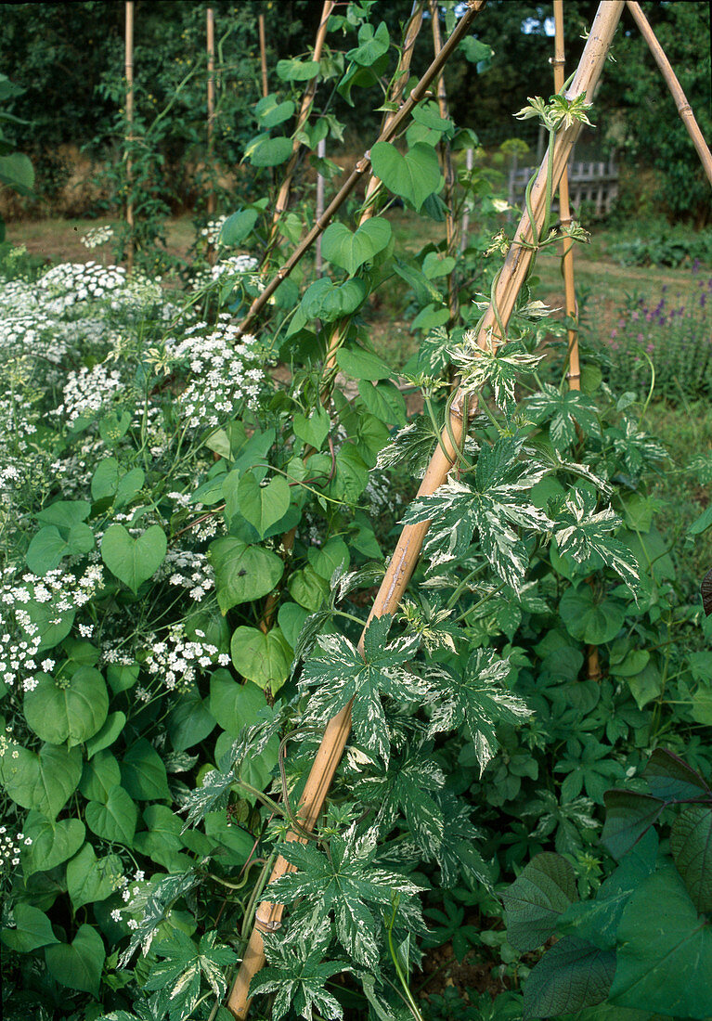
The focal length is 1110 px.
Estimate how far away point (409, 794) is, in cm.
129.4
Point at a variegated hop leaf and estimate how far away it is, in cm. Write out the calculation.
Position in the image: (485, 511)
Edge pixels: (433, 564), (537, 460)
Apparent size = √((537 − 433)² + (564 − 460)²) = 147 px
Real size ≈ 15.1 cm
Depth = focal length × real size / apparent size = 1110 × 15.1 / 147 = 114.0 cm
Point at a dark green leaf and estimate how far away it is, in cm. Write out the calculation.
Position in the image: (538, 900)
Edge pixels: (516, 947), (560, 855)
Apparent size = √((560 − 516)² + (947 − 855)²) = 102 px
Real size ≈ 10.8 cm
Depth = focal length × real size / apparent size = 1110 × 10.8 / 102 = 117.5 cm
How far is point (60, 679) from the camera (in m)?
1.52
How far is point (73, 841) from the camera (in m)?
1.51
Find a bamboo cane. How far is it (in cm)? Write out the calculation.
Position in the image: (428, 486)
Edge pixels: (235, 1014), (614, 0)
Apparent size = √((614 − 235)² + (1014 − 0)²) = 1083 px
Real size ≈ 119.0 cm
Depth = focal length × real size / apparent size = 1110 × 119.0 / 1083 = 122.0 cm
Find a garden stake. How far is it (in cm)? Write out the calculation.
Position in the image: (210, 105)
Edge pixels: (210, 7), (210, 256)
Apparent size = 256 − 7 = 249 px
Real size ≈ 86.5 cm
Depth = focal length × real size / apparent size = 1110 × 86.5 / 249 = 385.6 cm
